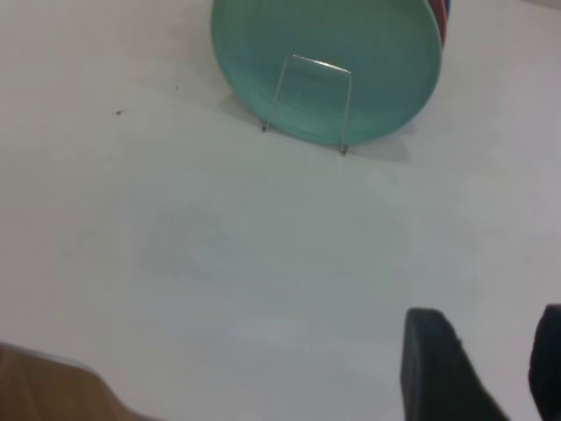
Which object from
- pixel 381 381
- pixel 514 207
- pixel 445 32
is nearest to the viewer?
pixel 381 381

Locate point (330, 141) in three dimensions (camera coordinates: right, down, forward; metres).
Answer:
(0.056, -0.074, 0.541)

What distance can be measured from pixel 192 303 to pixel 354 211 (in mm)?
175

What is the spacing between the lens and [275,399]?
0.411 m

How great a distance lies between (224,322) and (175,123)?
0.219 m

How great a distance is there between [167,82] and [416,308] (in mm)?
344

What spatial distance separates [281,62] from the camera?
533mm

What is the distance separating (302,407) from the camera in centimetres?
40.9

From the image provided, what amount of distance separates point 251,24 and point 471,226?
28.6 centimetres

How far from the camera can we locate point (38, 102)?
0.543m

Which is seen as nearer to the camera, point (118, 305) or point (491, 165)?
point (118, 305)

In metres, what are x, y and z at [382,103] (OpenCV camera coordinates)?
(0.104, -0.110, 0.524)

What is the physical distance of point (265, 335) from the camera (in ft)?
1.431

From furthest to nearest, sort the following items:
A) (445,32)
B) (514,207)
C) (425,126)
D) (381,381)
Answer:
1. (425,126)
2. (514,207)
3. (445,32)
4. (381,381)

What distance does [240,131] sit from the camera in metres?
0.547

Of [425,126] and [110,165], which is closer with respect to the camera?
[110,165]

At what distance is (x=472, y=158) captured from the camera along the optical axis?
0.553 meters

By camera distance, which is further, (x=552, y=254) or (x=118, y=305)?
(x=552, y=254)

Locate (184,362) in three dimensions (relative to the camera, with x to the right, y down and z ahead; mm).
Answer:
(-72, 116, 419)

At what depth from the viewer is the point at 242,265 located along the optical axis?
1.533 feet

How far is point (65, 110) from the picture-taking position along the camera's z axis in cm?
54.2

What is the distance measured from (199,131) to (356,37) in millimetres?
178

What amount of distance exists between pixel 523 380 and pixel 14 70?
1.863ft
